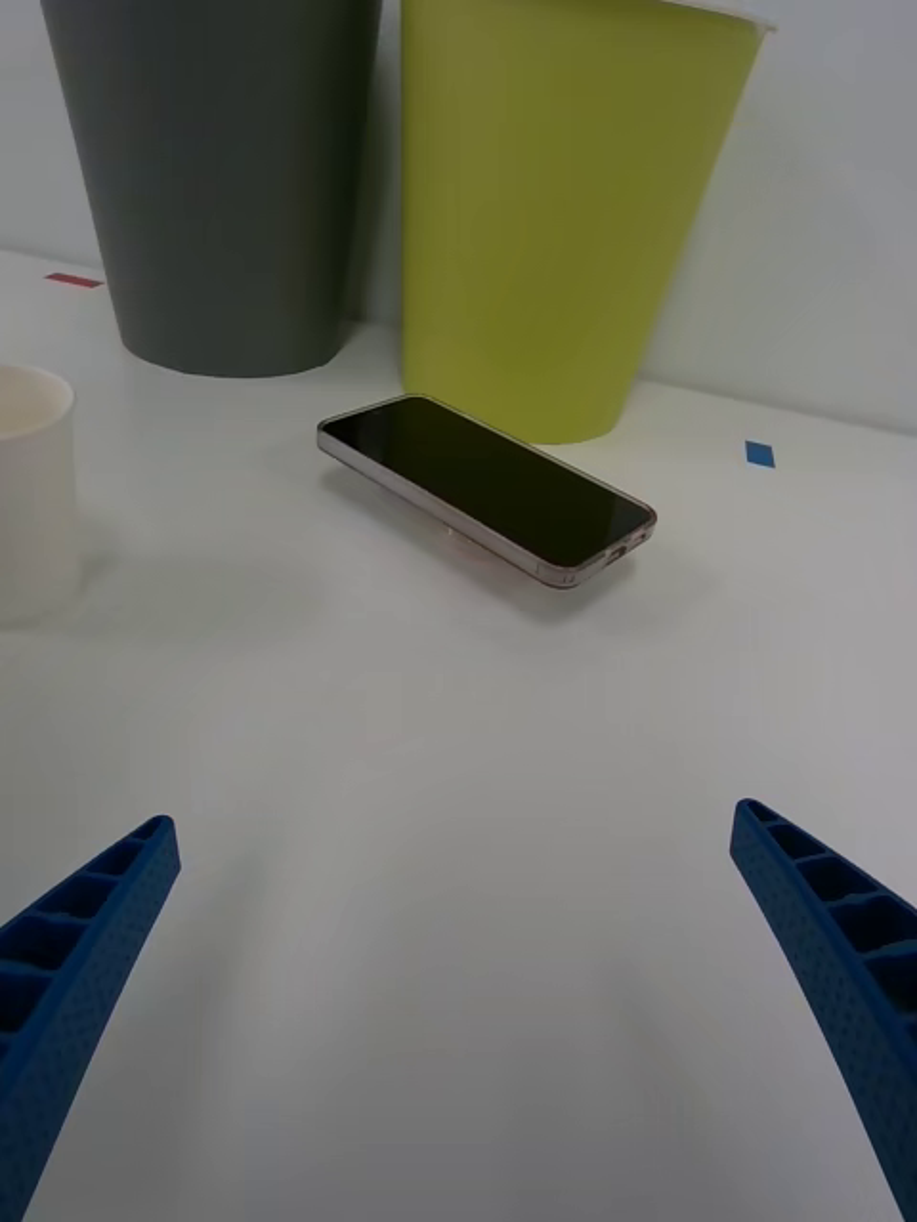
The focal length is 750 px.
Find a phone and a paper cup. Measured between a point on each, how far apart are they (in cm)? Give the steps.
Phone: at (554, 524), depth: about 33.1 cm
Paper cup: at (39, 554), depth: about 29.0 cm
Gap in the image plane: about 20.7 cm
Depth gap = 33.1 - 29.0 = 4.1 cm
Total distance = sqrt(gap in the image plane^2 + depth gap^2) = sqrt(20.7^2 + 4.1^2) = 21.1 cm
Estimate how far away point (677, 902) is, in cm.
23.4
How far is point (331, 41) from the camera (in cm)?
39.9
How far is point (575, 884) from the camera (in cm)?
23.5
